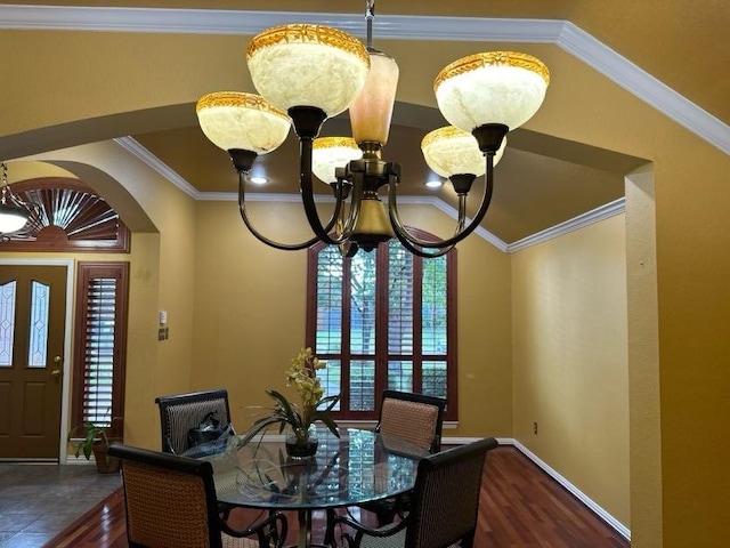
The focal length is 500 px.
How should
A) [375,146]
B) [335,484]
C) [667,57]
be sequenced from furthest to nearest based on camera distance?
[335,484]
[667,57]
[375,146]

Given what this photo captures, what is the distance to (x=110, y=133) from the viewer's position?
2.06m

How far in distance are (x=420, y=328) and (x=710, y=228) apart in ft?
12.4

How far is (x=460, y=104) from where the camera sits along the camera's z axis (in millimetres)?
1231

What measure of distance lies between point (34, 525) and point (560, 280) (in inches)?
169

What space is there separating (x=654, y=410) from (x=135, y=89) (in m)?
2.29

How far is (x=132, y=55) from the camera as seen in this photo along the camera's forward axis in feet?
6.18

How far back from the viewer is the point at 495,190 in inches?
165

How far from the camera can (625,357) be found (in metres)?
3.29

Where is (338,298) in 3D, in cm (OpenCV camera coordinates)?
(-30, 27, 557)

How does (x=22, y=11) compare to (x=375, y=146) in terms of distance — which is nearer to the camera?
(x=375, y=146)

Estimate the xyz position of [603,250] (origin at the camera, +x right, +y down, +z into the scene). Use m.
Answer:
(1.69, -0.17, 3.57)

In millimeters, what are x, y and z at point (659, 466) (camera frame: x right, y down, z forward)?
(1100, 717, 1882)

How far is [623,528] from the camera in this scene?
330 cm

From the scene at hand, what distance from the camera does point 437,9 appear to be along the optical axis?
71.6 inches

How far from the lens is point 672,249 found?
1932 mm

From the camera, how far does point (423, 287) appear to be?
5.61m

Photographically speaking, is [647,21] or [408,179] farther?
[408,179]

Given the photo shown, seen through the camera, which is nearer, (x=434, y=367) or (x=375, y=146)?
(x=375, y=146)

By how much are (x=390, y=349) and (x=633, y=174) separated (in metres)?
3.79

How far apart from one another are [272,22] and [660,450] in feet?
7.04

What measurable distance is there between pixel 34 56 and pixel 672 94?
2.41 m

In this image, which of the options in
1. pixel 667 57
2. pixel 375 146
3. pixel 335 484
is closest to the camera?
pixel 375 146
